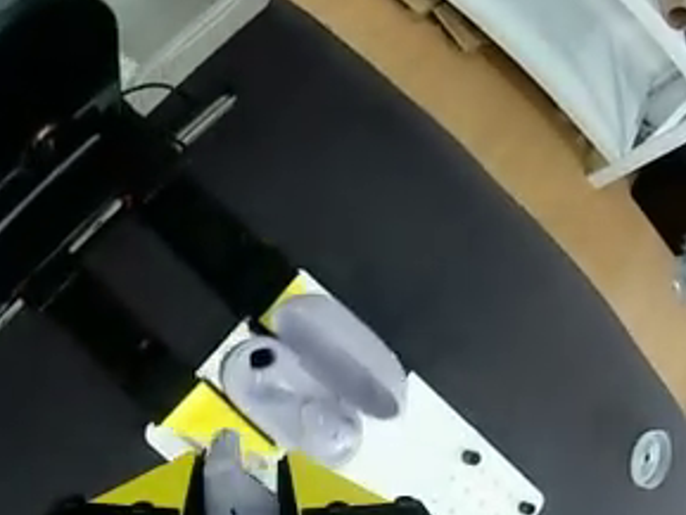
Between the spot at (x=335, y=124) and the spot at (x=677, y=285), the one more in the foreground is the spot at (x=335, y=124).
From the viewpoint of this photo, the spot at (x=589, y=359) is forty-three centimetres away.
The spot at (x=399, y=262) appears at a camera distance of thirty-eight centimetres.
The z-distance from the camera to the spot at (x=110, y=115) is fifteen centimetres.
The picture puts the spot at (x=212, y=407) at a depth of fourteen centimetres.
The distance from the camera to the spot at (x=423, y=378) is thirty-seven centimetres.
